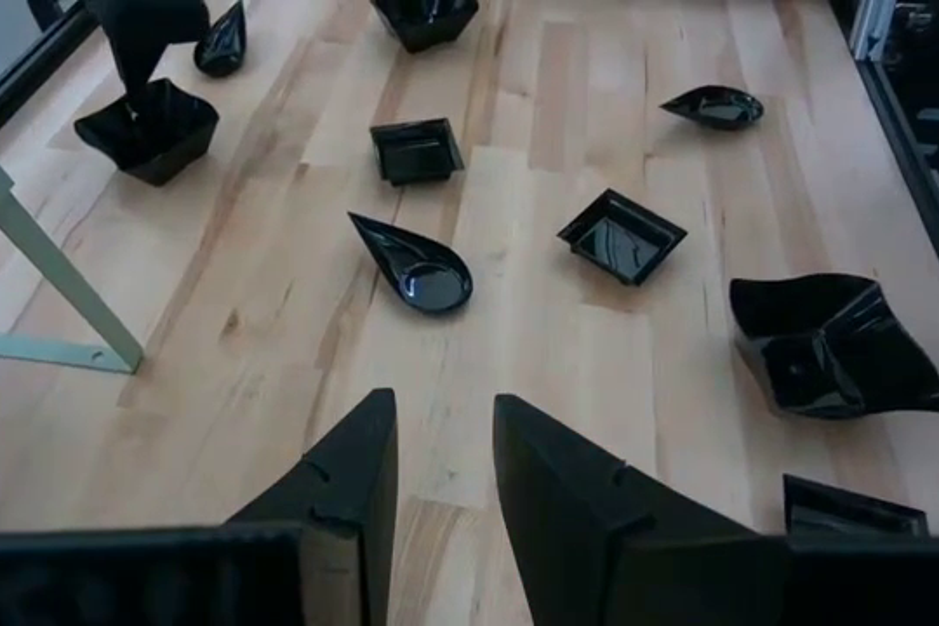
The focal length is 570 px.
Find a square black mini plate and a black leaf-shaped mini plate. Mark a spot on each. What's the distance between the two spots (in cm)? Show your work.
Square black mini plate: pixel (621, 235), depth ≈ 37.6 cm
Black leaf-shaped mini plate: pixel (720, 106), depth ≈ 44.3 cm
Difference in the image plane ≈ 15.5 cm
Depth difference = 44.3 − 37.6 = 6.7 cm
Total distance = √(difference in the image plane² + depth difference²) = √(15.5² + 6.7²) = 16.9 cm
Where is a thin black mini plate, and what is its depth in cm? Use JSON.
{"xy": [825, 510], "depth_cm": 27.1}
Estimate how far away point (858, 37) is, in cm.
50.0
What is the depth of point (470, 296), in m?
0.359
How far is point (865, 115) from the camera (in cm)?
45.2
